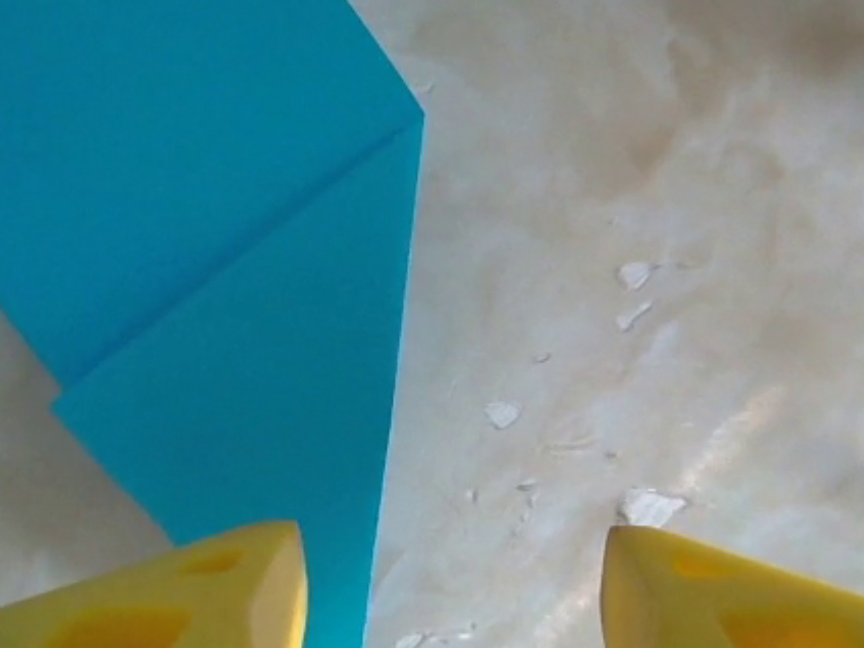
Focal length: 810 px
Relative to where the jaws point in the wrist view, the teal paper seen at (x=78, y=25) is 2.0 inches up.
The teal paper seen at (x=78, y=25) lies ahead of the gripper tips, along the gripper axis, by 2.8 inches.
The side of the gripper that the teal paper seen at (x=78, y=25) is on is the left.
